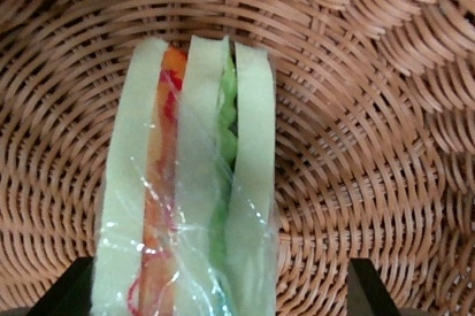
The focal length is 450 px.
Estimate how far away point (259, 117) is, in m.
0.14
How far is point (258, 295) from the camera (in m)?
0.12
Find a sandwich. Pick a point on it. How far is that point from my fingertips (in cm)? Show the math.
Where the fingertips would meet: pixel (227, 267), depth ≈ 16.3 cm
Sandwich: pixel (191, 223), depth ≈ 12.6 cm
Ahead = object depth - fingertip depth = 12.6 - 16.3 = -3.7 cm
Right of the fingertips ≈ -0.7 cm
Down from the fingertips ≈ -2.4 cm
Straight-line distance = √(ahead² + right² + down²) = √((-3.7)² + (-0.7)² + (-2.4)²) = 4.5 cm
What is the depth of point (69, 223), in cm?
19.7
